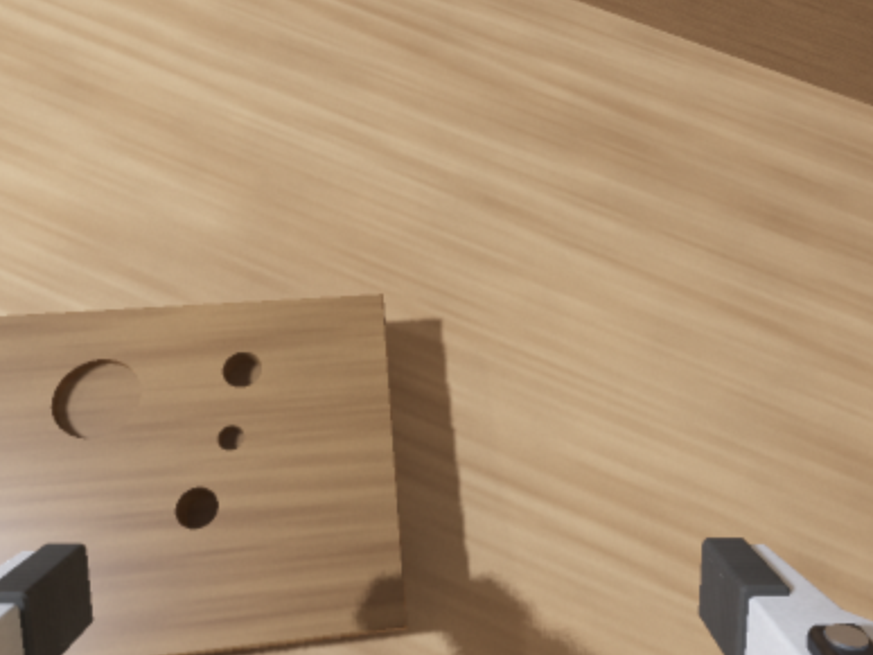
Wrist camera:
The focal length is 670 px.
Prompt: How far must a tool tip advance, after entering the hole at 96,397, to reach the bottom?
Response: ~0.4 centimetres.

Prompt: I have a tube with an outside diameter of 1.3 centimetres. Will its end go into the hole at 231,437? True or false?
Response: False.

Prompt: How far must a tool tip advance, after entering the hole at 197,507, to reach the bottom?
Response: ~1.1 centimetres.

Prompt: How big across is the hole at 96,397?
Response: ~2.3 centimetres.

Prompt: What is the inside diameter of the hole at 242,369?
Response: ~1.1 centimetres.

